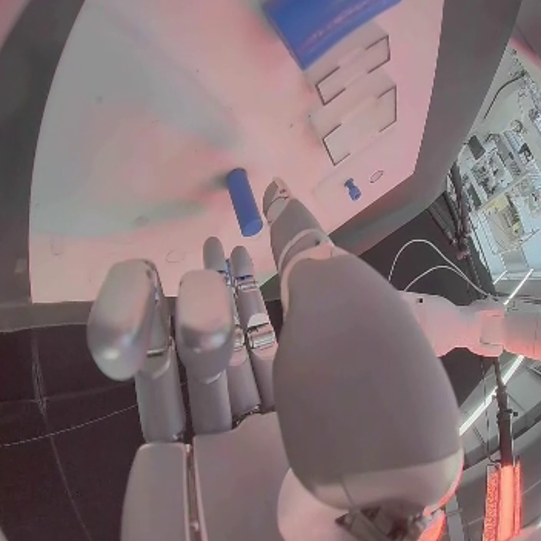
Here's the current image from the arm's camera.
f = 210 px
In this picture, how far from the camera is the spot at [159, 149]? Answer in millimeters. 113 mm
What's the distance from my viewpoint to the spot at [139, 194]? Answer in millimeters. 130 mm
Depth of the spot at [142, 109] from the viewer? Answer in millimeters. 89 mm
Let me know how far beyond the spot at [132, 179] the spot at [338, 183] sits along the viewing direction. Answer in millimeters. 119 mm
Quick sanity check: the spot at [262, 268] more than 170 mm out from the camera? Return a boolean. true
I want to know how far the spot at [142, 109] is from the spot at [132, 179]. Answer in millimeters. 41 mm
Estimate depth: the spot at [432, 79]. Answer in millimeters. 133 mm
